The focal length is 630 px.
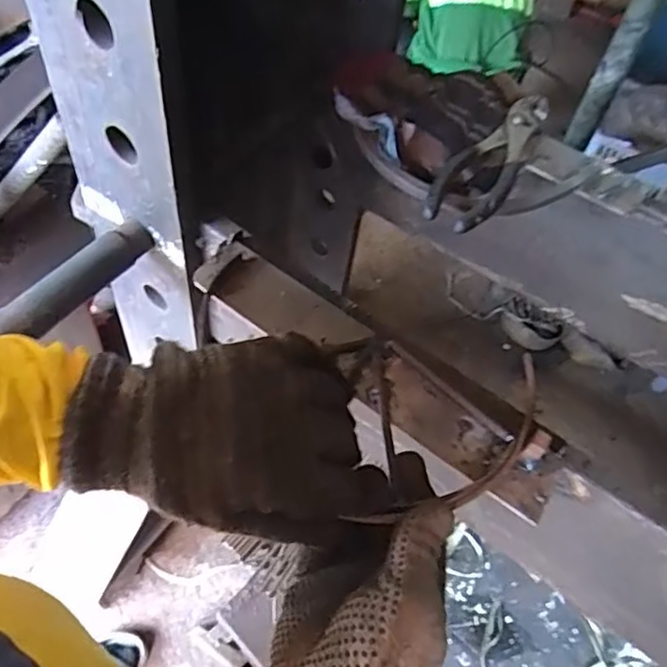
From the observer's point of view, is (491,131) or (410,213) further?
(410,213)

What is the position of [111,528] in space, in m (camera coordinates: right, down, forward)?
(-0.479, 0.420, 1.343)

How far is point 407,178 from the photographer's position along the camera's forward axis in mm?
527

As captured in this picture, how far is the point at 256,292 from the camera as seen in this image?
44.8 cm

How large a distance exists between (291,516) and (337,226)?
1.936 ft

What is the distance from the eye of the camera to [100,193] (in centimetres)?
53.4

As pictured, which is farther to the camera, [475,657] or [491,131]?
[475,657]

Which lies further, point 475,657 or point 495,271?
point 475,657

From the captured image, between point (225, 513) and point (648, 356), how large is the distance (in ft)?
1.645

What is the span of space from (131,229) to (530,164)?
345 mm

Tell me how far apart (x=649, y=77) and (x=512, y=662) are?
5.793ft

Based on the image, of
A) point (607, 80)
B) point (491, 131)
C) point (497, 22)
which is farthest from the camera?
point (497, 22)

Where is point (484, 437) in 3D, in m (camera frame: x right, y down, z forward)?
(0.095, 0.065, 0.406)

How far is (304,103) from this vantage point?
0.632m

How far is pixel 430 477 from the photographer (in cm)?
38.4

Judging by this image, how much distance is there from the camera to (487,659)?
86.3 centimetres

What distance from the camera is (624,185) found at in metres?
0.555

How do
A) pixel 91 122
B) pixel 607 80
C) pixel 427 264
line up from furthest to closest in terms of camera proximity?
pixel 427 264 → pixel 607 80 → pixel 91 122

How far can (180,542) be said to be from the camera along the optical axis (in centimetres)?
127.3

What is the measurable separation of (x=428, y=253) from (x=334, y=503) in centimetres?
144.2

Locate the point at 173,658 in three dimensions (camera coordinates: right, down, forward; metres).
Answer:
(-0.299, 0.602, 1.172)

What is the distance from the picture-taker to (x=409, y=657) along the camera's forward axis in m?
0.304

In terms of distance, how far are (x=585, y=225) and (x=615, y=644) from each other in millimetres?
612
